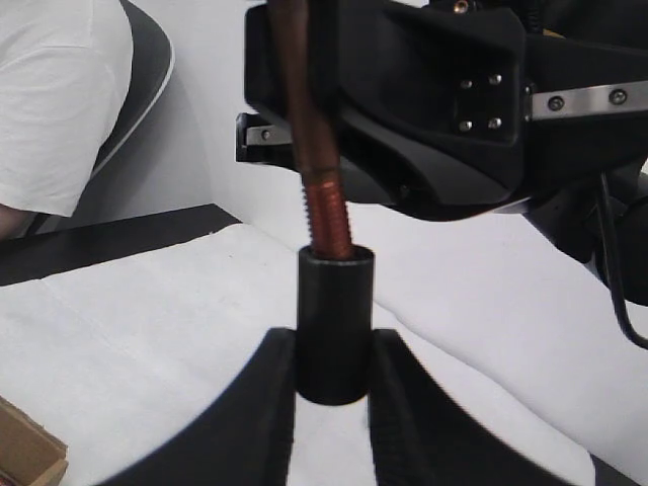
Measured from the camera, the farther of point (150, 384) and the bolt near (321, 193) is point (150, 384).
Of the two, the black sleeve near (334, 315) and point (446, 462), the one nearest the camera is point (446, 462).
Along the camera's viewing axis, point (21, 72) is 51.7 cm out.
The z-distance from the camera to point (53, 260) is 52.8 cm.
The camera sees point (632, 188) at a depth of 24.2 cm.
